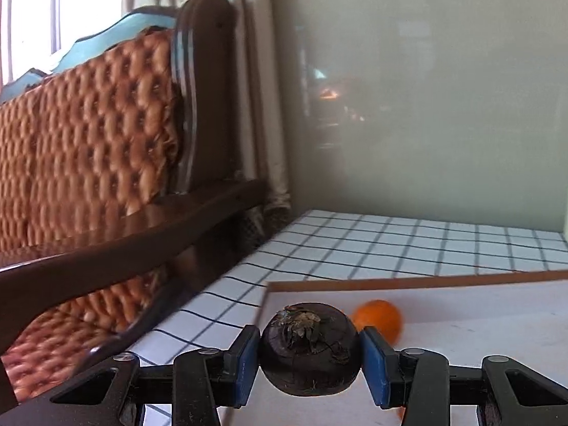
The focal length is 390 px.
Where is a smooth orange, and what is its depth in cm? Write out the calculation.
Location: (381, 315)
Opposite edges: (356, 309), (401, 328)
Size in the image = √((401 − 356)² + (328 − 309)²) = 49 px
Physical size ≈ 4.0 cm
Distance = focal length × physical size / size in the image = 390 × 4.0 / 49 = 31.8 cm
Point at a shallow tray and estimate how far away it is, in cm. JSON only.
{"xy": [540, 319], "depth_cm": 31.7}
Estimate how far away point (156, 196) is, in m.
0.56
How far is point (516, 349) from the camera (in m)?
0.29
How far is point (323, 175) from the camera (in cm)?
70.4
